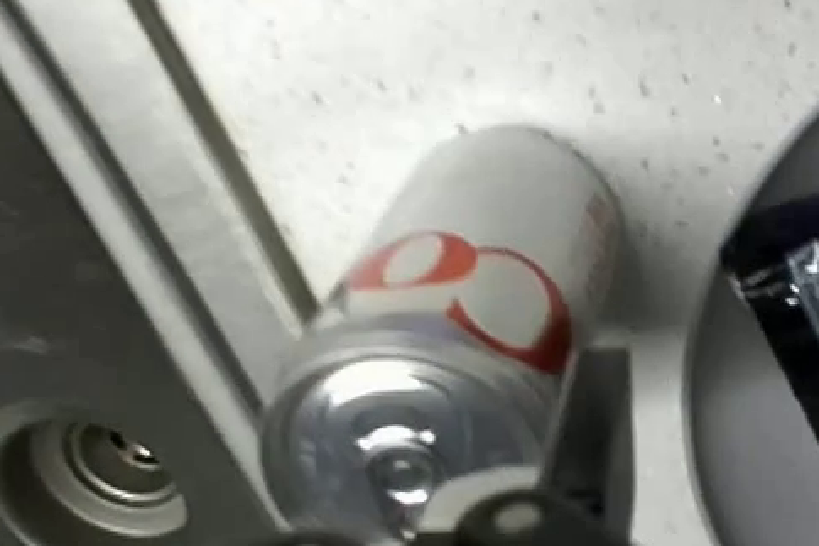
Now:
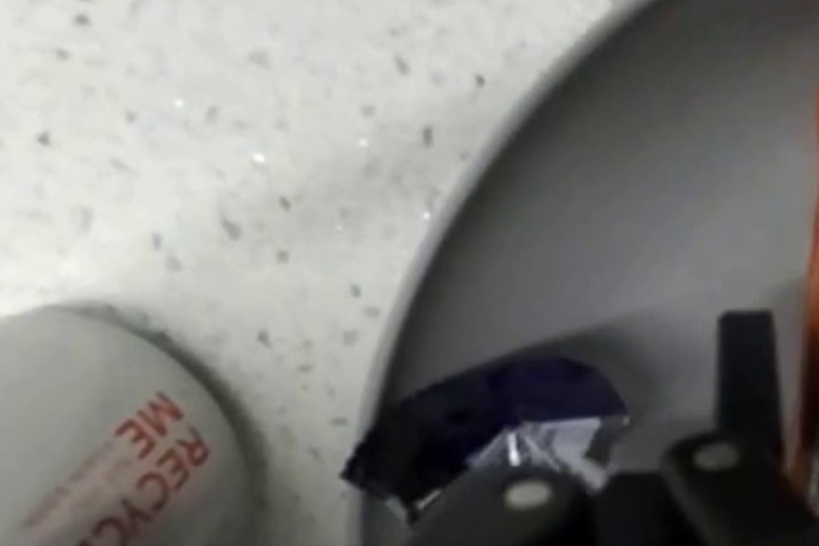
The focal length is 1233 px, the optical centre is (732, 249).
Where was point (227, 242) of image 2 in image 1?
[638, 98]
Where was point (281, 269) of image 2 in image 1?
[669, 121]
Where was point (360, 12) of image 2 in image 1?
out of view
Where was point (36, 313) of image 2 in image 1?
[502, 129]
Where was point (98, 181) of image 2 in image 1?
[565, 48]
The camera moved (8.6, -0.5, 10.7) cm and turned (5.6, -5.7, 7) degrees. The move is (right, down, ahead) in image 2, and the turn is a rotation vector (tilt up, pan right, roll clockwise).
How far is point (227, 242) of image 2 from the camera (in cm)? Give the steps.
Same point in image 1: (638, 98)
Lens distortion: small
Corrected for the turn = (638, 98) rotated by (-5.6, 5.7, -7) degrees = (751, 224)
Parallax in x = 751 - 227 = 524 px
Pixels from centre = 751 - 732 = 19 px
Depth = (focal length × move right - pixels from centre × move ahead) / parallax = (1233 × 8.6 - 19 × 10.7) / 524 = (10603.8 - 203.3) / 524 = 10400.5 / 524 = 19.8 cm
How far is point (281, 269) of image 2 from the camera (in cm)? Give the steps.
Same point in image 1: (669, 121)
Lens distortion: small
Corrected for the turn = (669, 121) rotated by (-5.6, 5.7, -7) degrees = (784, 243)
Parallax in x = 784 - 281 = 503 px
Pixels from centre = 784 - 732 = 52 px
Depth = (focal length × move right - pixels from centre × move ahead) / parallax = (1233 × 8.6 - 52 × 10.7) / 503 = (10603.8 - 556.4) / 503 = 10047.4 / 503 = 20.0 cm
